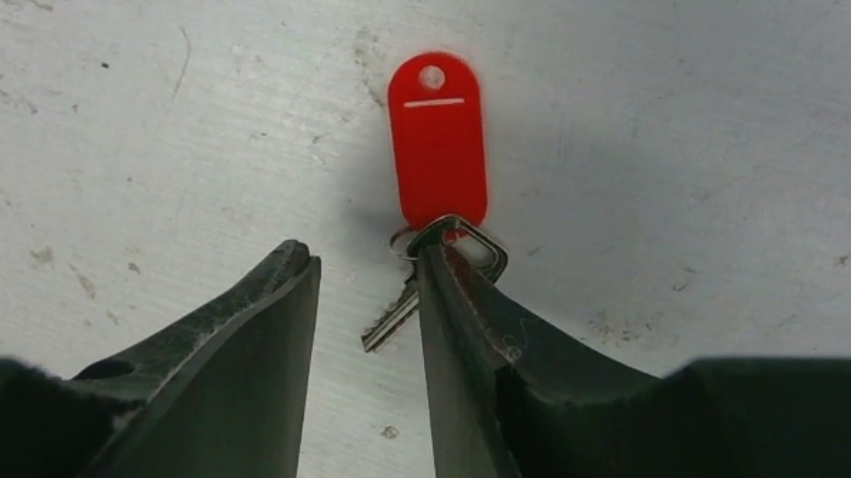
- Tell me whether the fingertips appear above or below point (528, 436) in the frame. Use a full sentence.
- The fingertips appear above point (528, 436) in the frame.
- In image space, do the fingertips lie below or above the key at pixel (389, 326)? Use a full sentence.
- In the 2D image, the fingertips are above the key at pixel (389, 326).
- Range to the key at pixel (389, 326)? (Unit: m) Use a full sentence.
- The distance from the camera to the key at pixel (389, 326) is 0.179 metres.
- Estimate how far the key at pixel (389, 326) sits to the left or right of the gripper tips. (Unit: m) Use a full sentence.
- Measured sideways from the fingers, the position of the key at pixel (389, 326) is 0.006 metres right.
